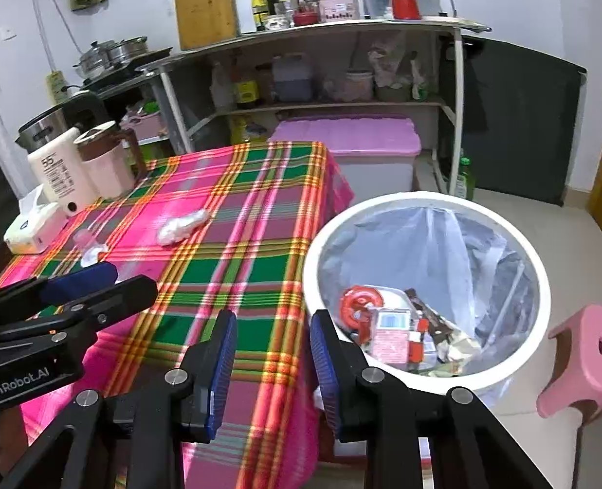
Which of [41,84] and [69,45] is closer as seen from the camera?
[41,84]

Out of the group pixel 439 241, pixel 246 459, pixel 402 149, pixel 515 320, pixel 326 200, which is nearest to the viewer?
pixel 246 459

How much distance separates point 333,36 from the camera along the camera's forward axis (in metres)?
1.043

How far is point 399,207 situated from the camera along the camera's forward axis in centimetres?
34.2

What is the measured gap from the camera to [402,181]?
93.3cm

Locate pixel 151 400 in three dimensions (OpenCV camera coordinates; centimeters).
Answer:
(-3.7, 4.0, 6.2)

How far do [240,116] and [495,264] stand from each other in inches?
50.83

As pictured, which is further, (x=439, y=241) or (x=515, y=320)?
(x=439, y=241)

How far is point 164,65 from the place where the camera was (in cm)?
85.4

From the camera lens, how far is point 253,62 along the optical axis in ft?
3.614

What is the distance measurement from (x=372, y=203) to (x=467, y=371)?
0.731 feet

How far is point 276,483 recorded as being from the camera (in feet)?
0.490

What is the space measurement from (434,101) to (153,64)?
41.98 inches

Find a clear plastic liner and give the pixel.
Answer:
[494, 275]

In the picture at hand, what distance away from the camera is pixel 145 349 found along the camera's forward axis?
231 millimetres

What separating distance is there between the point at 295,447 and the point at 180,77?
123.4cm

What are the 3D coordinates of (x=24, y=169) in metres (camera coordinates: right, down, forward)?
(-1.287, -0.363, 0.923)

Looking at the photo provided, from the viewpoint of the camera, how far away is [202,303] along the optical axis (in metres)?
0.267
